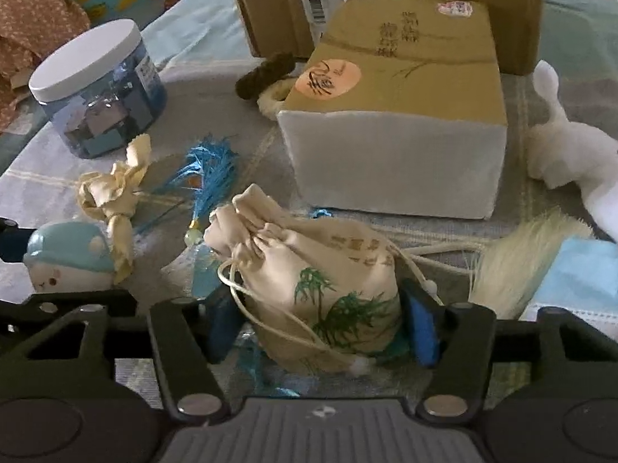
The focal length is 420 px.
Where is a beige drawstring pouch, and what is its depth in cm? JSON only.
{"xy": [317, 284], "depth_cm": 12.0}
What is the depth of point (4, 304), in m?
0.116
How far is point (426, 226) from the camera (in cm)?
19.2
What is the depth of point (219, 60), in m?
0.348
